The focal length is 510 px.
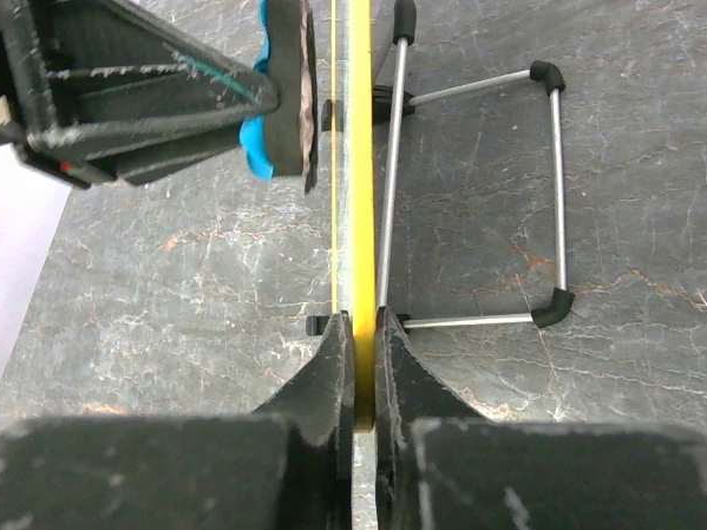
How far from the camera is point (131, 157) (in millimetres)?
221

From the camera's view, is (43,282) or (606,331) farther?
(43,282)

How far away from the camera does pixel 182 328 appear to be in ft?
1.526

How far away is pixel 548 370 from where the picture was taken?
0.872ft

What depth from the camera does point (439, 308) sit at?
0.313m

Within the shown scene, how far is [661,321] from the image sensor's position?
23.9 cm

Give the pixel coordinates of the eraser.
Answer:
(282, 87)

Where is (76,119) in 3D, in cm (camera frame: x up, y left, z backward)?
(5.2, 10.0, -18.7)

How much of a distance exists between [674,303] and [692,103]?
104mm

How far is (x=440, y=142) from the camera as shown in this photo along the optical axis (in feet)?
1.116

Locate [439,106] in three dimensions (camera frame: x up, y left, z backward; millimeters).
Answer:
(108, -59, -347)

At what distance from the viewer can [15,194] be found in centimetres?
70.2

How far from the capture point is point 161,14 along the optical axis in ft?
2.084

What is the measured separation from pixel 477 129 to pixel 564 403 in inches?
6.86

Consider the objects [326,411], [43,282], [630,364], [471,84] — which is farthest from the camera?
[43,282]

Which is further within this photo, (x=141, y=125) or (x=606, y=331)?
(x=606, y=331)

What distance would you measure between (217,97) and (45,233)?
2.187ft

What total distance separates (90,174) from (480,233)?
209 millimetres
